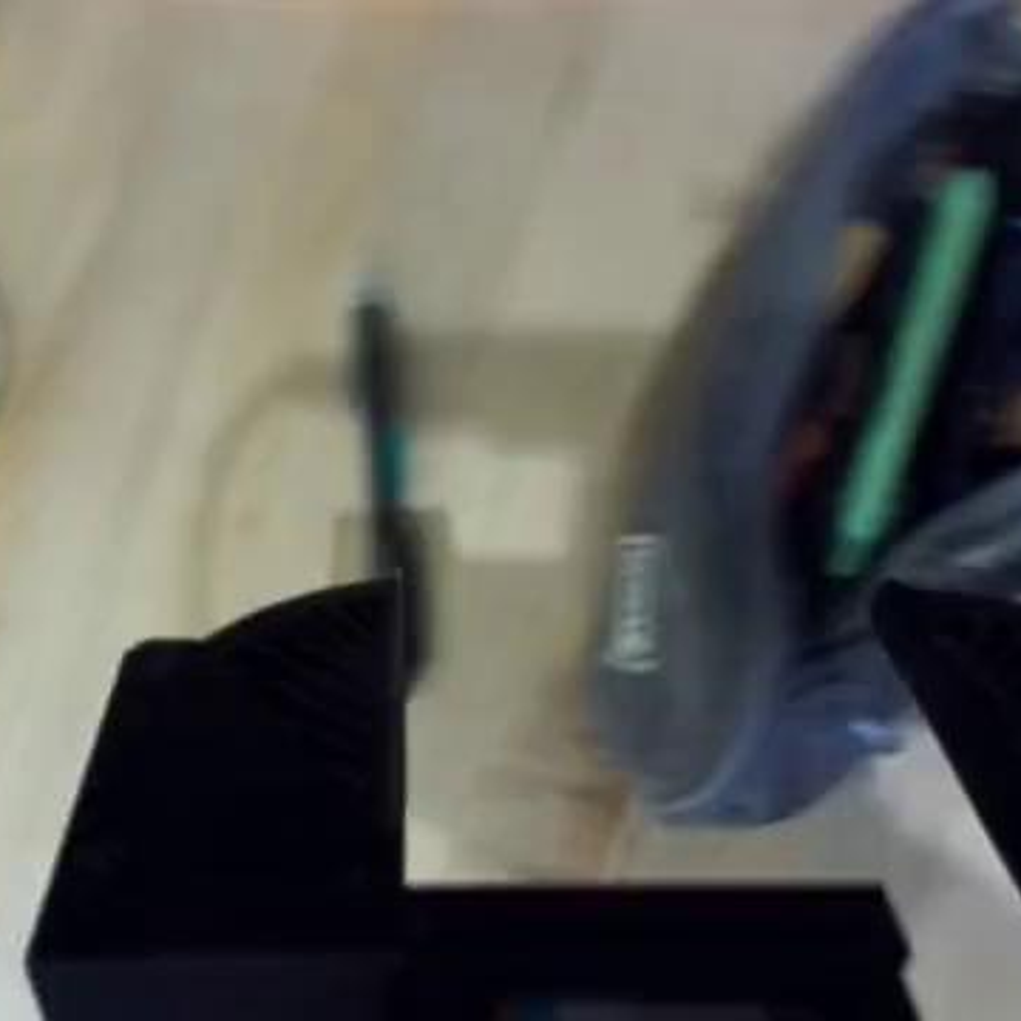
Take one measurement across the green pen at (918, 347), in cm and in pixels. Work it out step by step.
True span ≈ 11.2 cm
Endpoints: (843, 577), (976, 170)
Span in the image = sqrt((976 - 843)^2 + (577 - 170)^2) = 428 px
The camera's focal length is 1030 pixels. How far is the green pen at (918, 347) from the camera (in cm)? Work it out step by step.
Depth = focal length * true span / span in the image = 1030 * 11.2 / 428 = 27.0 cm
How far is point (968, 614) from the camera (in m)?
0.198
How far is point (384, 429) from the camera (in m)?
0.330
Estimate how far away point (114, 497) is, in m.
0.352
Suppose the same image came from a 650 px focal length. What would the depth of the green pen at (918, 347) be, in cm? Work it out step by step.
Depth = focal length * true span / span in the image = 650 * 11.2 / 428 = 17.0 cm
